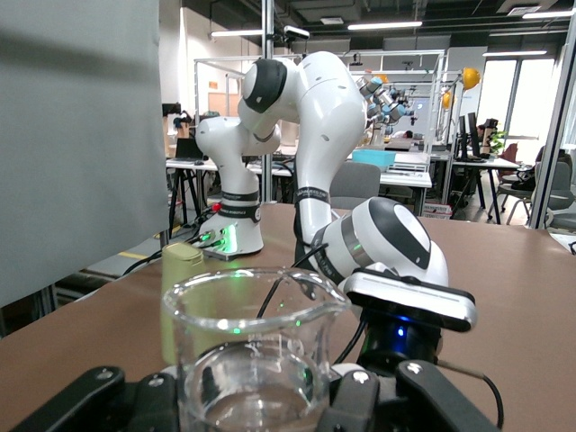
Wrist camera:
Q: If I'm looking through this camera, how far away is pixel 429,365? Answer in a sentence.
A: The camera is 0.107 m from pixel 429,365.
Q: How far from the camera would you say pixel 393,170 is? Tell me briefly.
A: Roughly 2.939 m from the viewpoint.
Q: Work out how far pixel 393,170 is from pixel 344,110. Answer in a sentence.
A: It's about 2.512 m.
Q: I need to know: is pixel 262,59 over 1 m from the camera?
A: No.
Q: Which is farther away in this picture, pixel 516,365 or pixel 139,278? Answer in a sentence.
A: Pixel 139,278 is farther.
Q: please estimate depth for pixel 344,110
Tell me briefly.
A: Approximately 0.564 m.
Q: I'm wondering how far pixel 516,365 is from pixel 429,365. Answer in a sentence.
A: I'd say 0.629 m.
